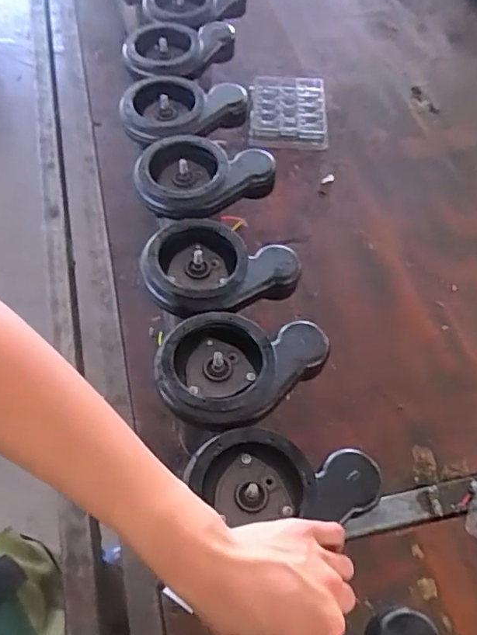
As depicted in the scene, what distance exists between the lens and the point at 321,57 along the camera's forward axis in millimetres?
1083

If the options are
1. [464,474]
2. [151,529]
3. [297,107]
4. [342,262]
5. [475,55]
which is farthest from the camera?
[475,55]

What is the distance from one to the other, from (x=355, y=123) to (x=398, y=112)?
6.93 inches

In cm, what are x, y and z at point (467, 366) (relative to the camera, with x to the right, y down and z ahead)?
(31.7, 6.9, 71.4)

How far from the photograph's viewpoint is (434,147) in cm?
97.5

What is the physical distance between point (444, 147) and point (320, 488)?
774 mm

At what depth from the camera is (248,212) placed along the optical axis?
0.838 metres

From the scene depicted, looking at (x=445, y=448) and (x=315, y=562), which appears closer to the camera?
(x=315, y=562)

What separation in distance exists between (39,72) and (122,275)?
544 mm

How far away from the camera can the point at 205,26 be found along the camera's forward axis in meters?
0.795

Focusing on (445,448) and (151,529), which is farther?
(445,448)

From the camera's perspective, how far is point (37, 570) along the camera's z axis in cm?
55.4

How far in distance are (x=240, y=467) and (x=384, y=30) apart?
1.052m

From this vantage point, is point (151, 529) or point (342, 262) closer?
point (151, 529)

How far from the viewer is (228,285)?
54.4cm

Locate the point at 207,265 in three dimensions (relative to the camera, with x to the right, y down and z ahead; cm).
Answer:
(-3.5, -5.6, 57.9)

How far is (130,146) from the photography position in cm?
89.8

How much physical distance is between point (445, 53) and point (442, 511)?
3.356ft

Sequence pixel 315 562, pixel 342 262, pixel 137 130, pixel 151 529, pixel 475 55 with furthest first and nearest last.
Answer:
pixel 475 55
pixel 342 262
pixel 137 130
pixel 315 562
pixel 151 529

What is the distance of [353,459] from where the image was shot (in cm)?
44.5

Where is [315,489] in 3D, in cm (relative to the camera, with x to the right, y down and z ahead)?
(6.5, 14.6, 42.7)

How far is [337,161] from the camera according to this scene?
36.64 inches

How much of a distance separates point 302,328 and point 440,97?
2.532 ft
